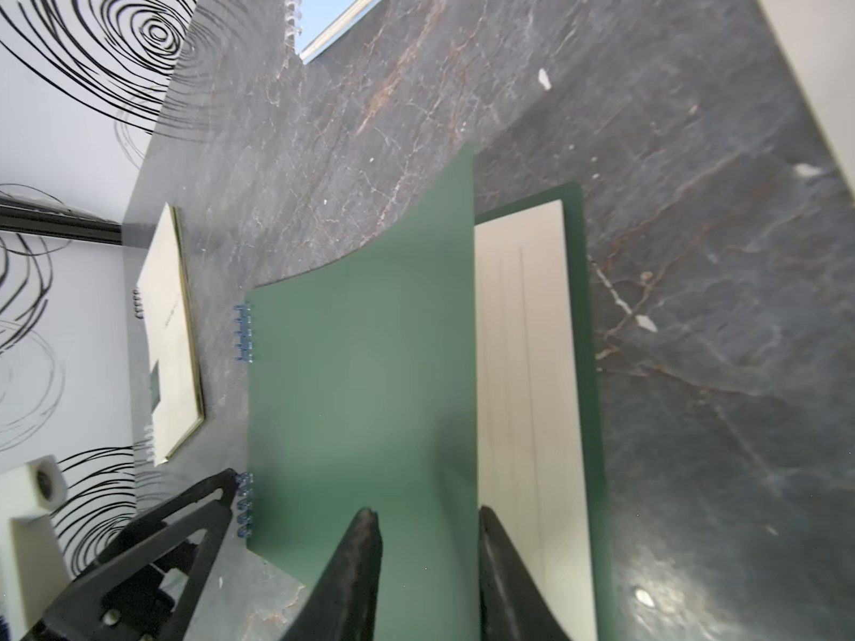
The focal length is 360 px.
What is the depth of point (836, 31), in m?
0.08
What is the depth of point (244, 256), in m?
0.31
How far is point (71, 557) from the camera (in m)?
0.57
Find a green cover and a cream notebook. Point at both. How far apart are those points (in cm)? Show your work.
Green cover: at (565, 193), depth ≈ 12.7 cm
Cream notebook: at (176, 398), depth ≈ 41.6 cm
Offset in the image plane ≈ 36.0 cm
Depth offset = 41.6 − 12.7 = 28.9 cm
Distance = √(offset in the image plane² + depth offset²) = √(36.0² + 28.9²) = 46.2 cm
